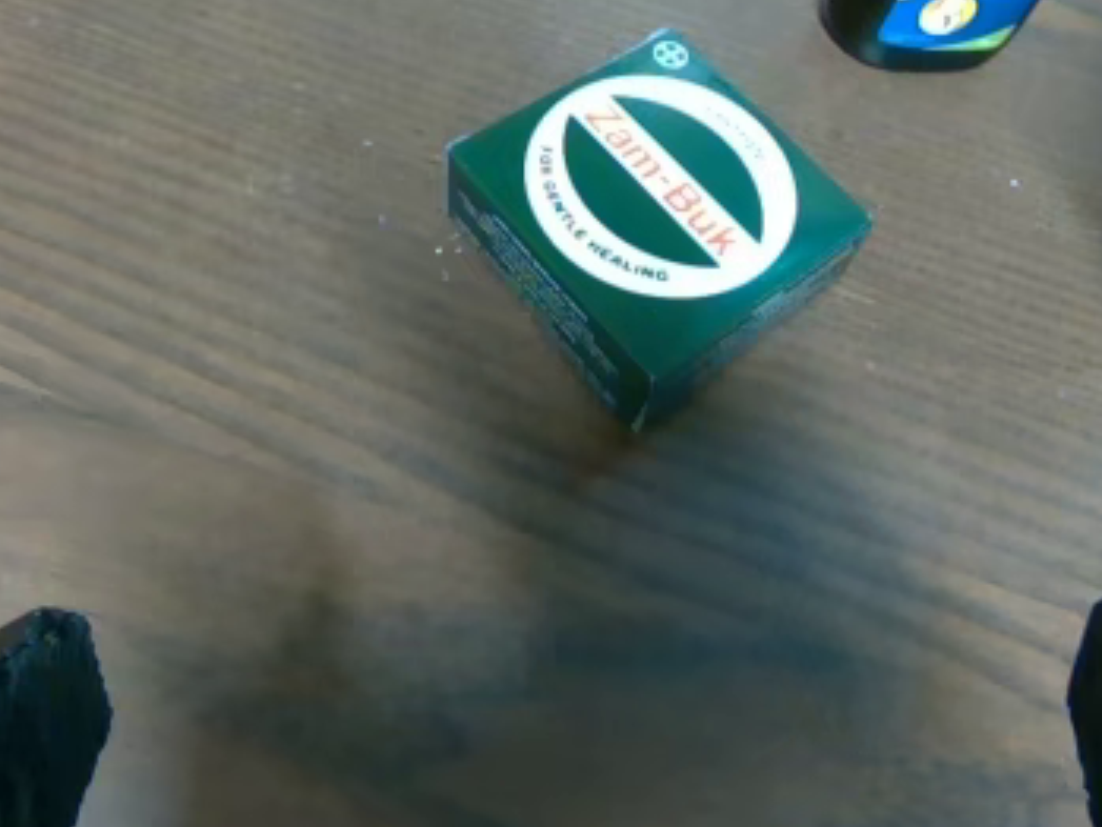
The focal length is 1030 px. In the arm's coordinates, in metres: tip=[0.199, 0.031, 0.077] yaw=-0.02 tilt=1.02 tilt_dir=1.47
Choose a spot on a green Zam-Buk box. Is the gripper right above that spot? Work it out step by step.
Green Zam-Buk box: pixel (664, 225)
Spot straight below the gripper: (481, 780)
Offset right in the picture ≈ 0.029 m
Offset up in the picture ≈ 0.098 m
Picture right, in the arm's axes = (cos(yaw), sin(yaw)) = (cos(-0.02), sin(-0.02)) = (1.000, -0.020)
Picture up, in the arm's axes = (-sin(yaw), cos(yaw)) = (0.020, 1.000)
Move = offset right · picture right + offset up · picture up = 0.029 · (1.000, -0.020) + 0.098 · (0.020, 1.000) = (0.031, 0.097) m
Target = tip + move = (0.199, 0.031) + (0.031, 0.097) = (0.230, 0.128) m
Distance to move = √(0.031² + 0.097²) = 0.102 m
Lined up (within 0.02 m)? 0.102 ≥ 0.02, so no
